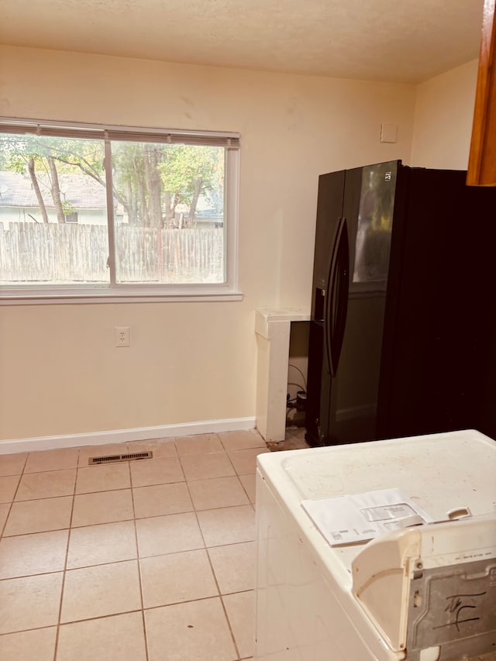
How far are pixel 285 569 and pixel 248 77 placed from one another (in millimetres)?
2913

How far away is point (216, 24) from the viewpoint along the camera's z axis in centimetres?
235

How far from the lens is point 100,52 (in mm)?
2775

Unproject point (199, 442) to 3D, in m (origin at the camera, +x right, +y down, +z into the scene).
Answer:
(-0.34, 0.78, 3.34)

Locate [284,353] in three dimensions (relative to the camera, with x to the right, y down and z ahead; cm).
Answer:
(25, 16, 325)

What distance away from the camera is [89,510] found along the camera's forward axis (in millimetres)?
2555

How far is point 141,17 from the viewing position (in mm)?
2289

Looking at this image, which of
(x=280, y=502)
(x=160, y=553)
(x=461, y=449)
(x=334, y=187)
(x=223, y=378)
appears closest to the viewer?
(x=280, y=502)

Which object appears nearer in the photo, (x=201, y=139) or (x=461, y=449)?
(x=461, y=449)

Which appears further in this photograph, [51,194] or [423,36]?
[51,194]

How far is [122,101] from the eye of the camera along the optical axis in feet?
9.53

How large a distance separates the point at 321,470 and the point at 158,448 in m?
2.20

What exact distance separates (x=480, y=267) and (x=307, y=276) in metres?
1.28

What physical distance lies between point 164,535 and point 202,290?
5.26 ft

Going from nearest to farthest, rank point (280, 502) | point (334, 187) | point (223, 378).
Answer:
point (280, 502) → point (334, 187) → point (223, 378)

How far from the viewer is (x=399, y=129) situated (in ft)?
11.0

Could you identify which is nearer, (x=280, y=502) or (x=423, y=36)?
(x=280, y=502)

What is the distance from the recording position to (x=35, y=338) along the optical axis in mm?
3037

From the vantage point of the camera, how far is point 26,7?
7.22ft

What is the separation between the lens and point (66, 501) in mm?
2619

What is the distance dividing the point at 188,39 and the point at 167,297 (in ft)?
4.91

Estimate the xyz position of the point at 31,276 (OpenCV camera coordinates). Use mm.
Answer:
(-1368, -343, 3023)

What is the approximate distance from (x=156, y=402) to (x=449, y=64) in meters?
2.83
